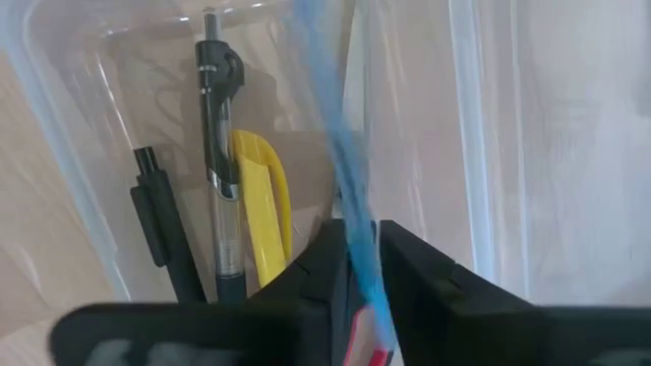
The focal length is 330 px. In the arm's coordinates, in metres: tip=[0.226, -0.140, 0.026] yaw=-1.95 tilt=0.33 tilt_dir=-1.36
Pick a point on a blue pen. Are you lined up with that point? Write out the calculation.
Blue pen: at (341, 183)
Going straight down, the gripper lands at: (326, 211)
Gap right in the picture ≈ 0.006 m
Gap up in the picture ≈ 0.012 m
Picture right, in the arm's axes = (cos(yaw), sin(yaw)) = (cos(-1.95), sin(-1.95)) = (-0.370, -0.929)
Picture up, in the arm's axes = (-sin(yaw), cos(yaw)) = (0.929, -0.370)
Move = gap right · picture right + gap up · picture up = 0.006 · (-0.370, -0.929) + 0.012 · (0.929, -0.370) = (0.009, -0.010) m
Target = tip + move = (0.226, -0.140) + (0.009, -0.010) = (0.235, -0.150) m
Length of the move = √(0.009² + (-0.010)²) = 0.013 m
Lined up (within 0.02 m)? 0.013 < 0.02, so yes
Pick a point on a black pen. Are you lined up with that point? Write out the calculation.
Black pen: at (216, 153)
Going straight down, the gripper lands at: (326, 211)
Gap right in the picture ≈ -0.044 m
Gap up in the picture ≈ 0.027 m
Picture right, in the arm's axes = (cos(yaw), sin(yaw)) = (cos(-1.95), sin(-1.95)) = (-0.370, -0.929)
Picture up, in the arm's axes = (-sin(yaw), cos(yaw)) = (0.929, -0.370)
Move = gap right · picture right + gap up · picture up = -0.044 · (-0.370, -0.929) + 0.027 · (0.929, -0.370) = (0.041, 0.031) m
Target = tip + move = (0.226, -0.140) + (0.041, 0.031) = (0.267, -0.109) m
Length of the move = √(0.041² + 0.031²) = 0.051 m
Lined up (within 0.02 m)? 0.051 ≥ 0.02, so no
